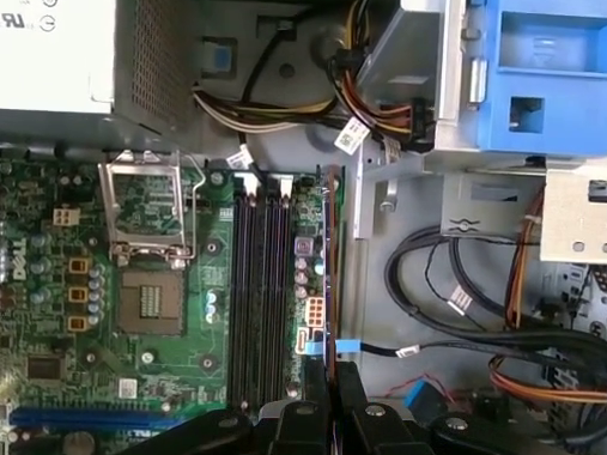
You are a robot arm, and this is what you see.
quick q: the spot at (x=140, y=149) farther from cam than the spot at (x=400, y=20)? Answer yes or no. yes
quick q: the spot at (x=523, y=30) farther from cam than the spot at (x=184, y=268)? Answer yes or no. no
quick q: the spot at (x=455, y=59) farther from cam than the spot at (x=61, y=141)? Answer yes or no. no
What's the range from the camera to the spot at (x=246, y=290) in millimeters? 295
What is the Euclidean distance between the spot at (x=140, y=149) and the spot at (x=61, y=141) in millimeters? 50
